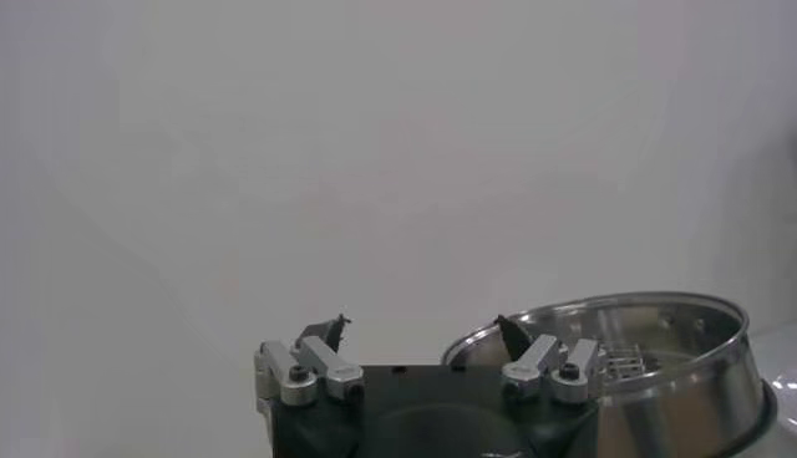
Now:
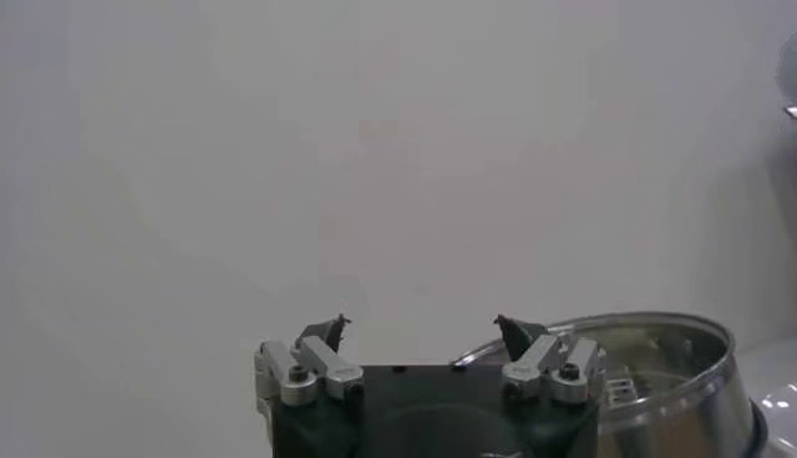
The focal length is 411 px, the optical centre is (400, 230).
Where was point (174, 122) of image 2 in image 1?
[191, 97]
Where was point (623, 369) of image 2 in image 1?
[633, 347]
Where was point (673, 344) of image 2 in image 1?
[685, 323]
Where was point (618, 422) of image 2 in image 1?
[627, 394]
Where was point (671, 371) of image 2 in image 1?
[681, 350]
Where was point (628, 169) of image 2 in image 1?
[646, 149]
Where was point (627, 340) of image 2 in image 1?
[638, 319]
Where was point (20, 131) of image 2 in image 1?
[42, 105]
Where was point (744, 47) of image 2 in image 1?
[775, 21]
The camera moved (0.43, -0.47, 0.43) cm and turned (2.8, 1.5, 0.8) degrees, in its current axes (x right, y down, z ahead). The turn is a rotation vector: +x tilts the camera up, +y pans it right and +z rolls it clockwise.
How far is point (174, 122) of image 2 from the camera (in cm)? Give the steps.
In image 1: (191, 97)
Lens distortion: small
Without the rotation = (191, 97) rotated by (-2.8, -1.5, -0.8) degrees = (179, 120)
Disparity in x = 179 - 174 = 5 px, too small to triangulate
Estimated depth ≈ 63.0 cm
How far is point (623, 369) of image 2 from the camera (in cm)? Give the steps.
In image 1: (633, 347)
Lens distortion: small
Without the rotation = (633, 347) rotated by (-2.8, -1.5, -0.8) degrees = (624, 364)
Disparity in y = 364 - 369 = -5 px, too small to triangulate
Estimated depth ≈ 49.6 cm
